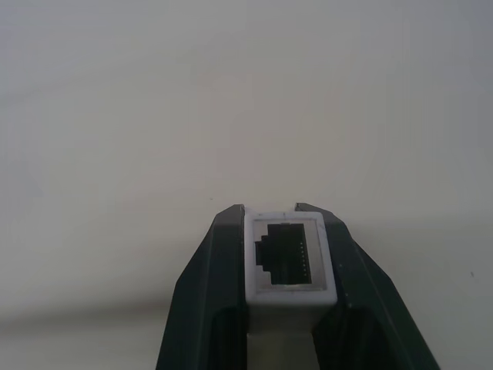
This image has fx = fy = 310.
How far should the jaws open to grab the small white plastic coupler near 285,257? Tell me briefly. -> The real width of the small white plastic coupler near 285,257 is roughly 0.7 inches.
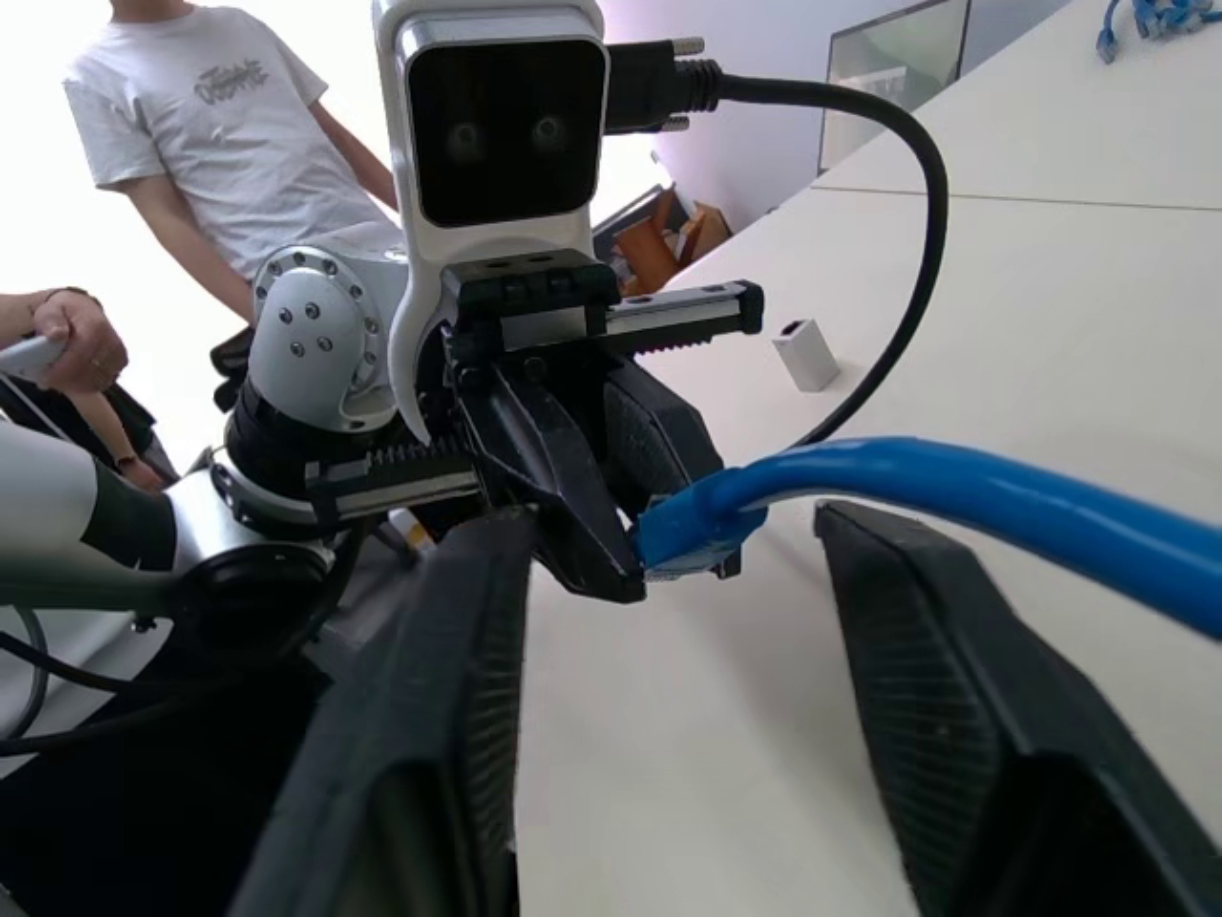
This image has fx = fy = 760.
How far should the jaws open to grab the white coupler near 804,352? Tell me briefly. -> The real width of the white coupler near 804,352 is roughly 0.9 inches.
